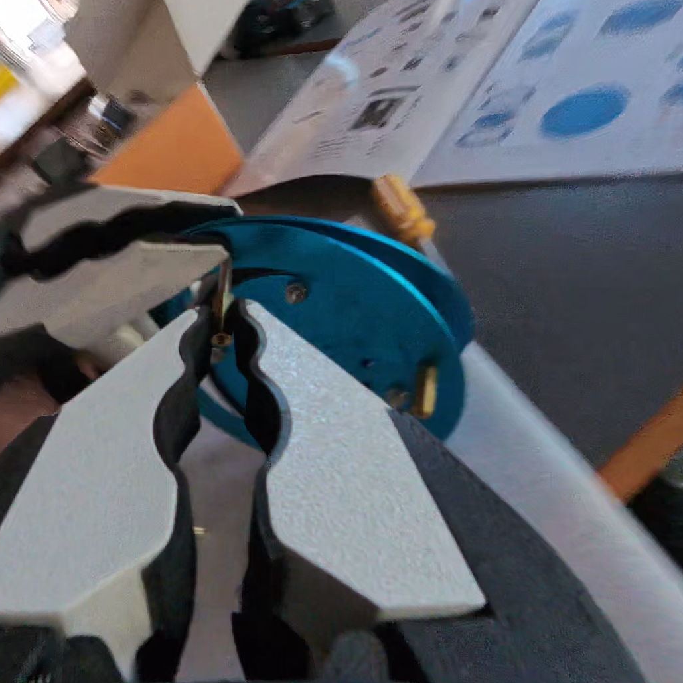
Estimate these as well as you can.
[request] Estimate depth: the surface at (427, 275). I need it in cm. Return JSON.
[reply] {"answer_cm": 16.6}
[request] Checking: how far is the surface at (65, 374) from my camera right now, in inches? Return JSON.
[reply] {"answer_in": 7.4}
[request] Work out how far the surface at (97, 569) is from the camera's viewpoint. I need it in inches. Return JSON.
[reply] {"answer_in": 2.5}
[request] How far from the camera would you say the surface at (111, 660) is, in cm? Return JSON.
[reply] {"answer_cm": 5.3}
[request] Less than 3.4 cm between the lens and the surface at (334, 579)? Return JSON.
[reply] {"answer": false}
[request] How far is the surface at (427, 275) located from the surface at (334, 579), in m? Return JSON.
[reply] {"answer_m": 0.113}
